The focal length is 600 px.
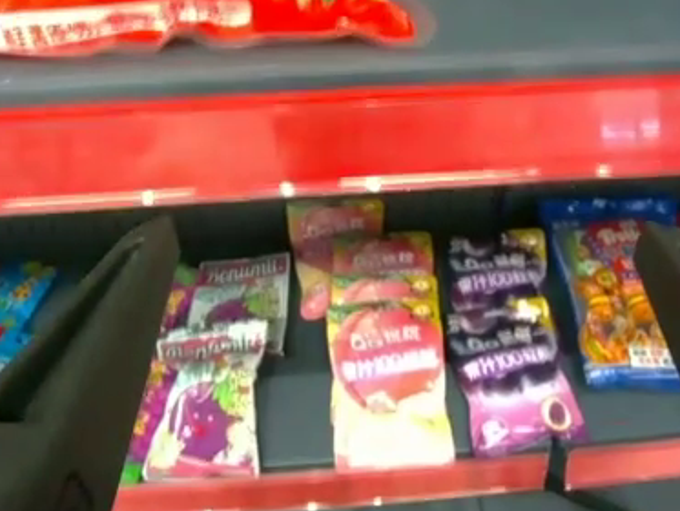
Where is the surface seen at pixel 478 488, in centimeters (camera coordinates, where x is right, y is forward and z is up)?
(13.1, 55.7, -22.0)

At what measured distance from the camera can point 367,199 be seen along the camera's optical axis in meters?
0.700

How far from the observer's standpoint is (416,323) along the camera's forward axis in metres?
0.591

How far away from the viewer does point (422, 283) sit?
0.639 metres

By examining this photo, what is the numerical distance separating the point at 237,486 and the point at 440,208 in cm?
37.6

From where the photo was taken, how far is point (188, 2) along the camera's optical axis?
0.236 meters

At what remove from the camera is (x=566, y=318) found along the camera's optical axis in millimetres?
628

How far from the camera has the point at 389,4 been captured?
0.239m

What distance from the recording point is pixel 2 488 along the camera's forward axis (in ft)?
0.231

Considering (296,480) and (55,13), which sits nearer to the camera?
(55,13)

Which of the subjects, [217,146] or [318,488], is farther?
[318,488]

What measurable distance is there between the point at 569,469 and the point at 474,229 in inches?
11.16

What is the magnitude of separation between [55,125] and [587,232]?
1.893 feet

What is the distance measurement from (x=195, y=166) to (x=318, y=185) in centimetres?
4.7

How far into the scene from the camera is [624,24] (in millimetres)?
247

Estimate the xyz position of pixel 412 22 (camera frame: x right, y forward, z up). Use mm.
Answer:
(31, 251, 96)

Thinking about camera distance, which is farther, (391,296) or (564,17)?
(391,296)
